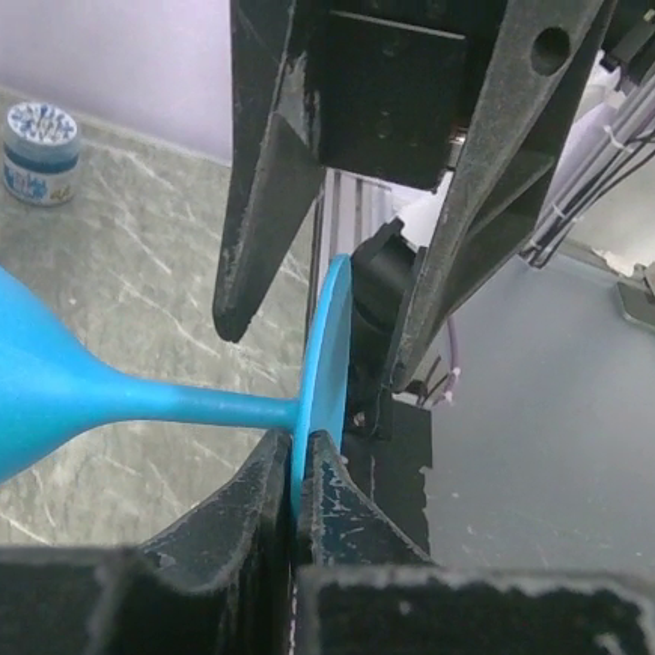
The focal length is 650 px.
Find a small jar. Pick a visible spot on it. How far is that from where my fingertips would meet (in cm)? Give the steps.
Where the fingertips would meet: at (301, 442), depth ≈ 14.9 cm
Small jar: at (44, 134), depth ≈ 57.4 cm
Ahead = object depth − fingertip depth = 57.4 − 14.9 = 42.5 cm
Right of the fingertips ≈ -24.6 cm
Down from the fingertips ≈ -22.3 cm
Straight-line distance = √(ahead² + right² + down²) = √(42.5² + (-24.6)² + (-22.3)²) = 53.9 cm
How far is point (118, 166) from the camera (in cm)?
68.9
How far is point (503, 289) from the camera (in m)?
0.813
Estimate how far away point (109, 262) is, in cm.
60.5
